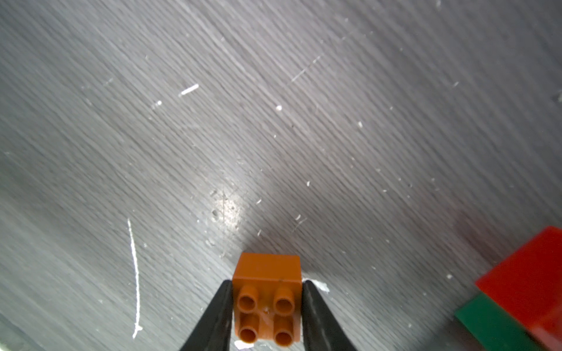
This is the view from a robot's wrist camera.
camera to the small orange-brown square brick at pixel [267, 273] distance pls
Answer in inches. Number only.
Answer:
3.5
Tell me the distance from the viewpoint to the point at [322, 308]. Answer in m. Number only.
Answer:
0.073
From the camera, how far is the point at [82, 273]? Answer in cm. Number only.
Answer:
12.3
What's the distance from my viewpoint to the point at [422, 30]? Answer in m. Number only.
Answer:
0.078
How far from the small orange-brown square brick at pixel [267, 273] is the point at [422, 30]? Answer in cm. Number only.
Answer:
11.4
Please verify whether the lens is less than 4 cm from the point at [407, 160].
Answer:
No
